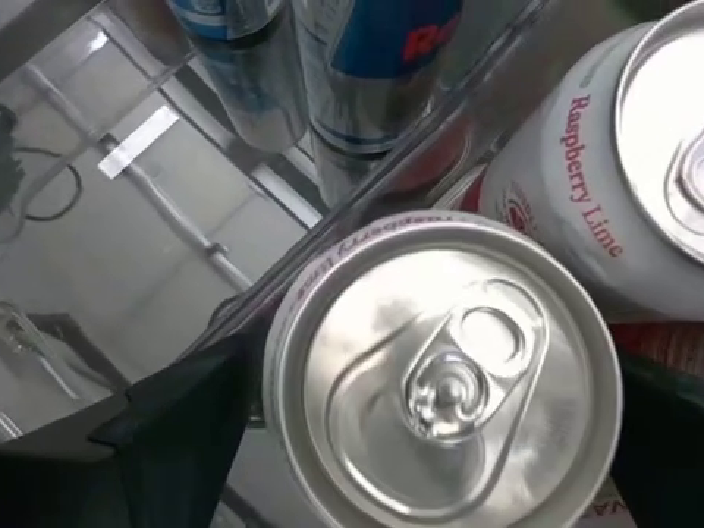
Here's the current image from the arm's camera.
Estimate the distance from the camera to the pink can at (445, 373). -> 7.6 cm
